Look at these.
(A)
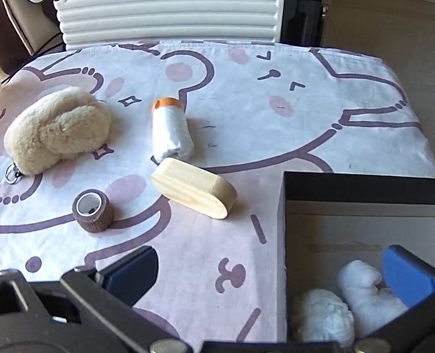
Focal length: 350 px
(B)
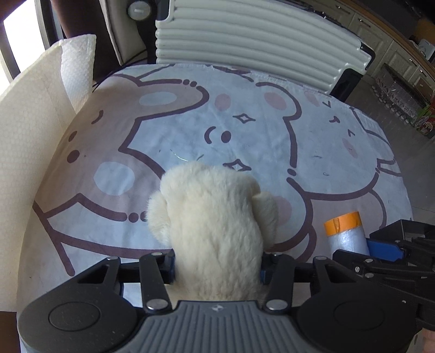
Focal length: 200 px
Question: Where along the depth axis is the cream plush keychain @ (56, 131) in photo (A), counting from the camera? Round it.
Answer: 39 centimeters.

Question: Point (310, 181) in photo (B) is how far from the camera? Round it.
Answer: 28 centimeters.

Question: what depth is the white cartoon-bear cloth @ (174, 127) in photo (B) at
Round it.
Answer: 29 centimeters.

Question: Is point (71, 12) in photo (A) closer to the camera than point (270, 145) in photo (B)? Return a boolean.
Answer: False

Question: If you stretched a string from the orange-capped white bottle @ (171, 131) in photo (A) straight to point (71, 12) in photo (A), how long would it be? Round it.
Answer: 36 centimeters.

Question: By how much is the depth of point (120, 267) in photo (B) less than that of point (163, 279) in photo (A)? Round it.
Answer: 24 centimeters.

